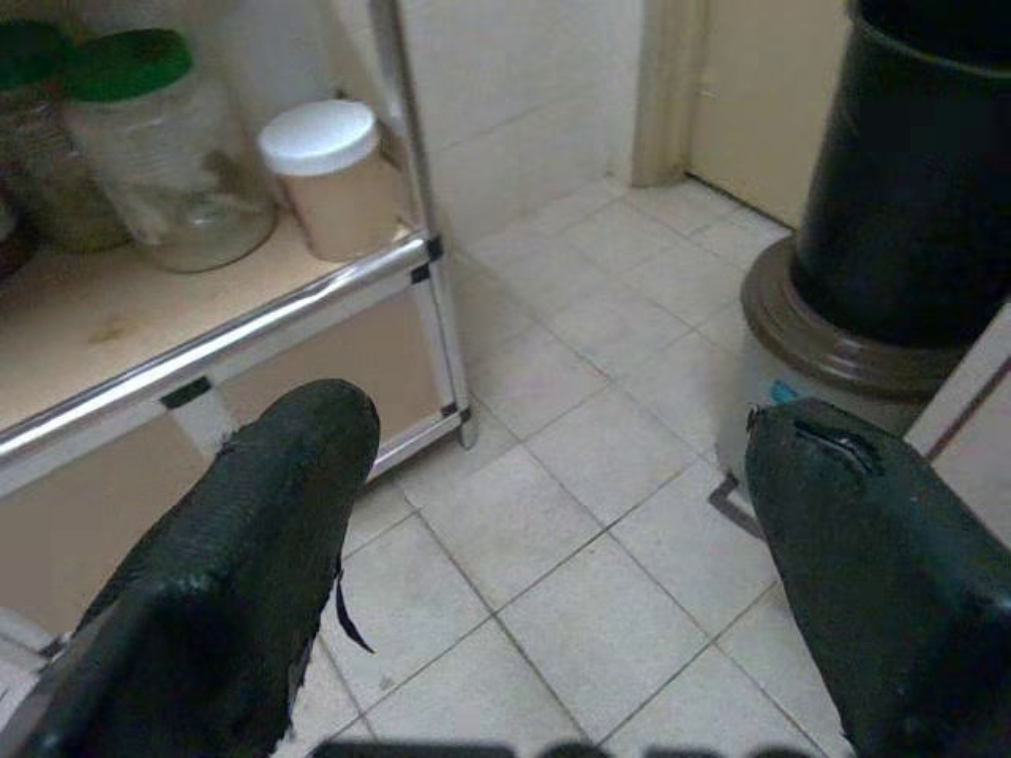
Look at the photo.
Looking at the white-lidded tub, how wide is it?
~4.0 inches.
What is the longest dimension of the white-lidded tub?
~6.1 inches.
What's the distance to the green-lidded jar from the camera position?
~23.3 inches.
